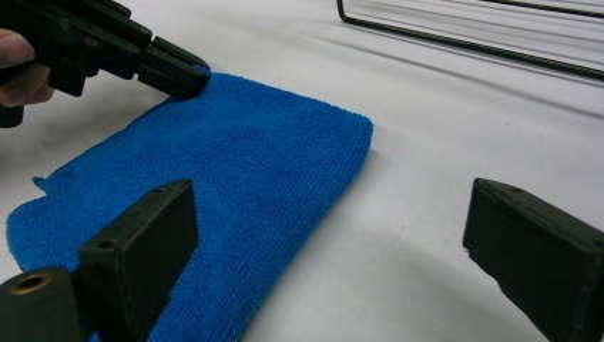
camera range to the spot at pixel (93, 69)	7.0 inches
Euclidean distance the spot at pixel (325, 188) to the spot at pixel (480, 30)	6.2 inches
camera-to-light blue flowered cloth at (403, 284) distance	not visible
